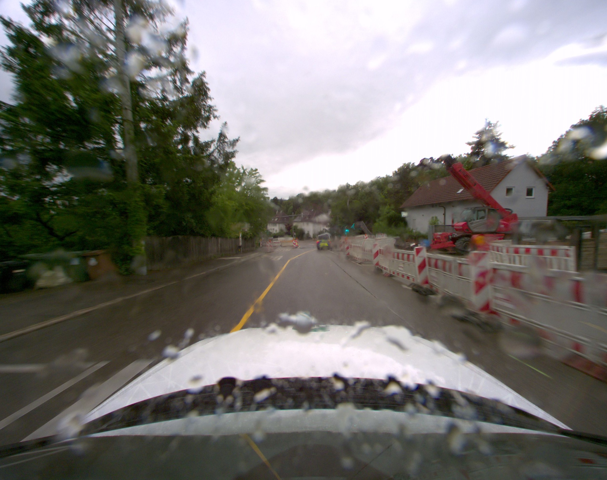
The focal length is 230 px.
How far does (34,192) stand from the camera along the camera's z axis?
7756 millimetres

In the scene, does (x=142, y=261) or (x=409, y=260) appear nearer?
(x=409, y=260)

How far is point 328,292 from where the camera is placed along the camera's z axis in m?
6.56

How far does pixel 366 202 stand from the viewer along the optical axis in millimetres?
50285

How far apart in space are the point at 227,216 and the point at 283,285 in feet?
38.1

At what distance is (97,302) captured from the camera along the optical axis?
5476mm

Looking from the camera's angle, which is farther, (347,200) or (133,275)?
(347,200)

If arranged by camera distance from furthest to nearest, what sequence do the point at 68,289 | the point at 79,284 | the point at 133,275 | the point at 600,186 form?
the point at 600,186
the point at 133,275
the point at 79,284
the point at 68,289

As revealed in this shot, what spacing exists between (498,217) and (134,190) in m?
21.0

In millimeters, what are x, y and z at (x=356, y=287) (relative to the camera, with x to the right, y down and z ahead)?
(1546, 1509, 7169)

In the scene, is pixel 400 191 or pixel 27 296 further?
pixel 400 191

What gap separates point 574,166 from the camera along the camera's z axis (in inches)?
1375

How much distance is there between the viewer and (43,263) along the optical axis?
737cm

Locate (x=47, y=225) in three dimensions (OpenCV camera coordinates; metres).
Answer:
(-11.59, -0.60, 10.13)

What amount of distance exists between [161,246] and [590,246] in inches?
876

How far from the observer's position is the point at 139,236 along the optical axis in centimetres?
909

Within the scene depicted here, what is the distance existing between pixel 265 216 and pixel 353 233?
71.0ft

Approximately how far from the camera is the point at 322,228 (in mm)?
69797

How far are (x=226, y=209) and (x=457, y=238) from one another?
16106 millimetres

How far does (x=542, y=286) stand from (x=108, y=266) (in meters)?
11.7

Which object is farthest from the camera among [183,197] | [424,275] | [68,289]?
[183,197]

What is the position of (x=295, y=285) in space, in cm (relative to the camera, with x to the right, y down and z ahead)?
(-42, 154, 752)

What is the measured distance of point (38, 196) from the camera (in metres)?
7.87
